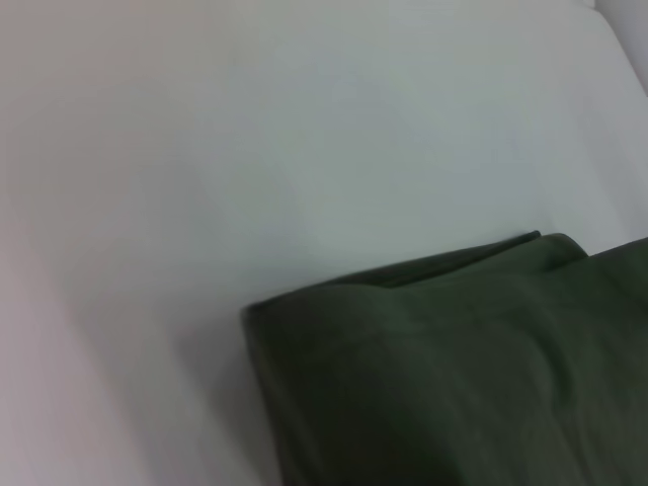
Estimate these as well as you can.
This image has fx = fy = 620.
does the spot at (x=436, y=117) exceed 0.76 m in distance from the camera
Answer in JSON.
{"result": false}
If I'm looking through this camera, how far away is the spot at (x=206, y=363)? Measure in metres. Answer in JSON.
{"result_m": 0.188}
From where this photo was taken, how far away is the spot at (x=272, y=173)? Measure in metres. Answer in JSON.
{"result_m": 0.241}
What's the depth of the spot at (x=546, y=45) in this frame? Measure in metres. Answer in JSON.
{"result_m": 0.519}
